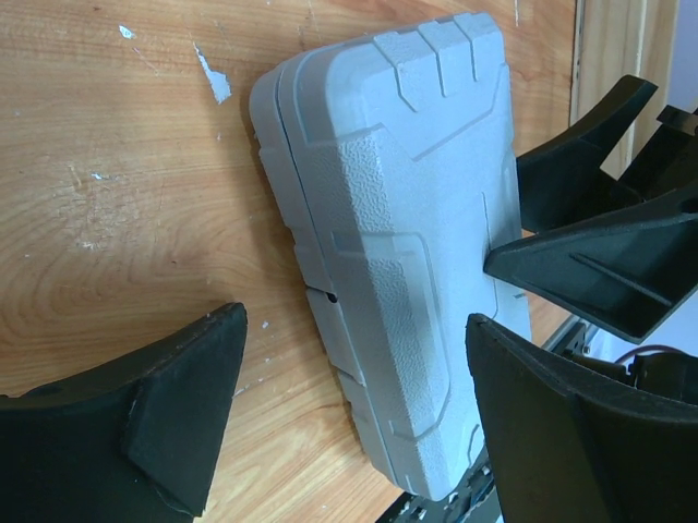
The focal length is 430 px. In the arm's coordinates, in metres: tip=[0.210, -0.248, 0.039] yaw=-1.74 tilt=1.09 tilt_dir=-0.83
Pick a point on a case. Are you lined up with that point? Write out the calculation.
Case: at (404, 251)
Where the gripper would land, going straight down: (353, 318)
Error right in the picture ≈ 0.004 m
Error up in the picture ≈ 0.024 m
Picture right, in the arm's axes = (cos(yaw), sin(yaw)) = (cos(-1.74), sin(-1.74)) = (-0.168, -0.986)
Picture up, in the arm's axes = (-sin(yaw), cos(yaw)) = (0.986, -0.168)
Move = error right × picture right + error up × picture up = 0.004 × (-0.168, -0.986) + 0.024 × (0.986, -0.168) = (0.023, -0.008) m
New position = tip + move = (0.210, -0.248) + (0.023, -0.008) = (0.233, -0.256) m
Distance to move = √(0.023² + (-0.008)²) = 0.024 m
Lined up (within 0.02 m)? 0.024 ≥ 0.02, so no
